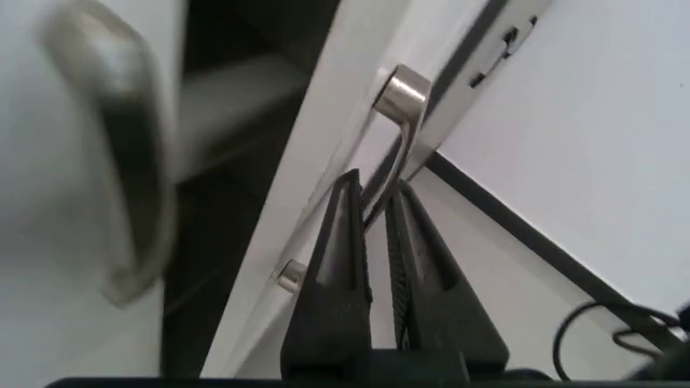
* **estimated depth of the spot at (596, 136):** 70.4 cm
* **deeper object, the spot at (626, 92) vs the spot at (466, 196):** the spot at (466, 196)
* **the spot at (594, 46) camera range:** 63.4 cm
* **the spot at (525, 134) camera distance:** 76.6 cm
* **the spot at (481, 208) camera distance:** 89.5 cm
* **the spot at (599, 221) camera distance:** 78.3 cm
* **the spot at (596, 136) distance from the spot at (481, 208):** 29.3 cm
